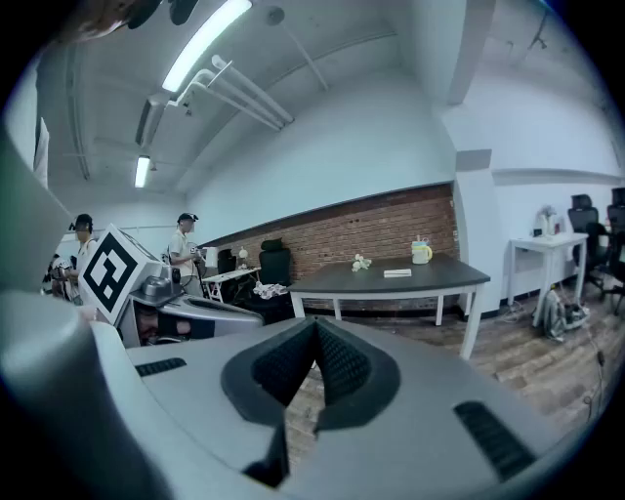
closer to viewer point (439,163) vs the case near (396,273):
the case near (396,273)
the case near (396,273)–point (396,204) distance:
3 feet
line length point (417,229) to point (359,304):
4 feet
range to point (378,214):
5 feet
point (411,327) → point (255,148) length:
10 feet
distance camera to point (255,148):
7 feet
which farther point (359,304) or point (417,229):
point (359,304)
